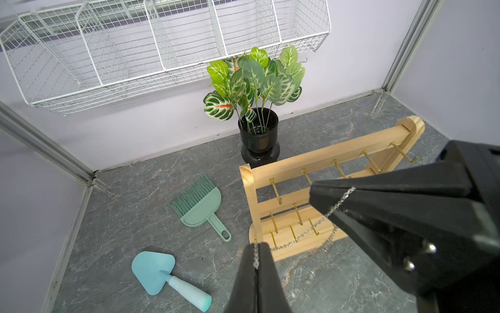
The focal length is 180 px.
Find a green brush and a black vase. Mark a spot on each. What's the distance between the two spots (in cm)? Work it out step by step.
Green brush: pixel (197, 203), depth ~ 48.1 cm
Black vase: pixel (261, 146), depth ~ 39.7 cm
Difference in the image plane ~ 22.4 cm
Depth difference = 48.1 - 39.7 = 8.4 cm
Straight-line distance = sqrt(difference in the image plane**2 + depth difference**2) = sqrt(22.4**2 + 8.4**2) = 23.9 cm
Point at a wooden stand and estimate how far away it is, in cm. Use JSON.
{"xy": [322, 158], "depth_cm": 21.0}
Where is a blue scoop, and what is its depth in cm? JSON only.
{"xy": [151, 264], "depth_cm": 39.5}
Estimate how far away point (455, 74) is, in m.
0.54
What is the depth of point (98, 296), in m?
0.38
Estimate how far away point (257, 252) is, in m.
0.09
